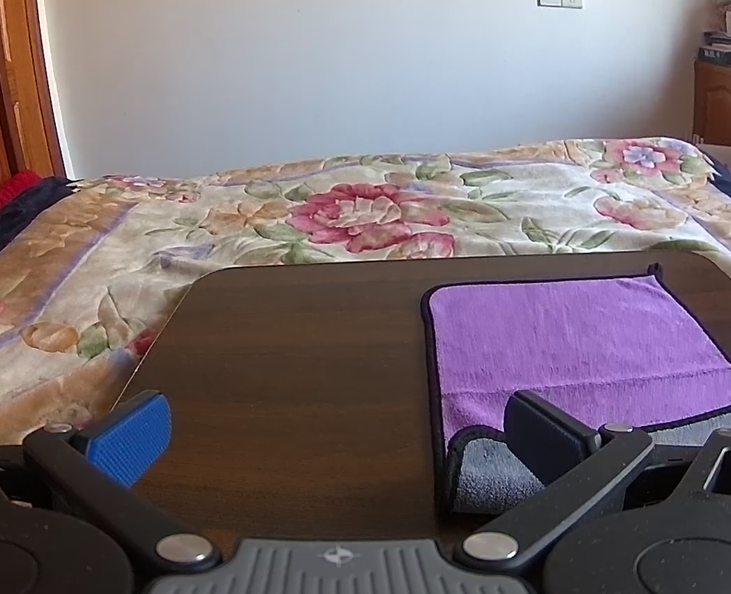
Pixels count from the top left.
How much distance separates the camera from point column 245, row 74?
Answer: Approximately 163.8 centimeters
depth from camera for point column 294, row 349
Answer: Approximately 47.3 centimeters
what is distance of point column 665, row 164 to the camera
Answer: Approximately 93.6 centimeters
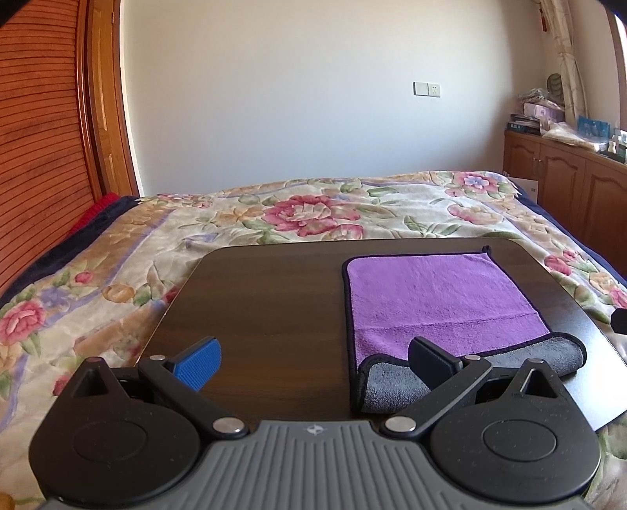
How much distance separates the camera from point column 170, row 212?
Answer: Approximately 79.7 centimeters
depth from camera for point column 130, row 159
Answer: Approximately 151.5 centimeters
what is distance of point column 406, row 133 to the camera
Answer: Approximately 153.2 centimeters
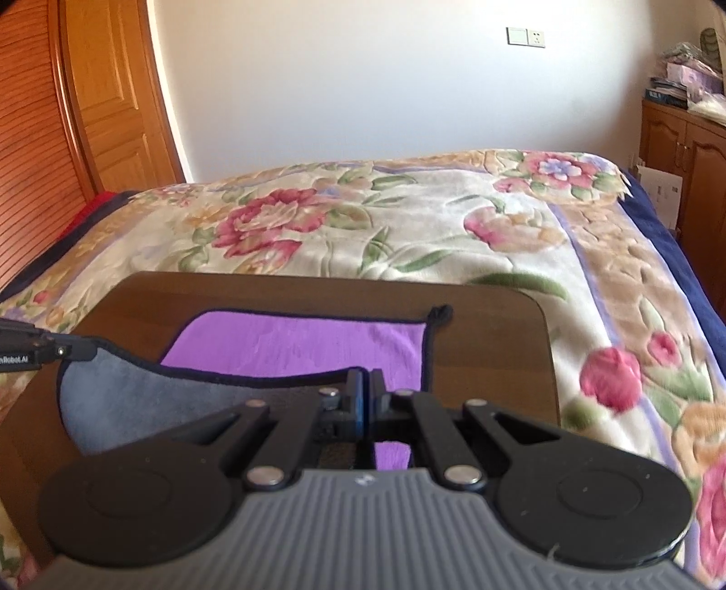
How much distance separates the camera from point column 443, row 54?
Answer: Approximately 110.7 centimeters
depth from camera for point column 465, row 262
Answer: Approximately 40.3 centimeters
what is distance of point column 404, row 534 to the camera
Answer: Approximately 4.2 centimeters
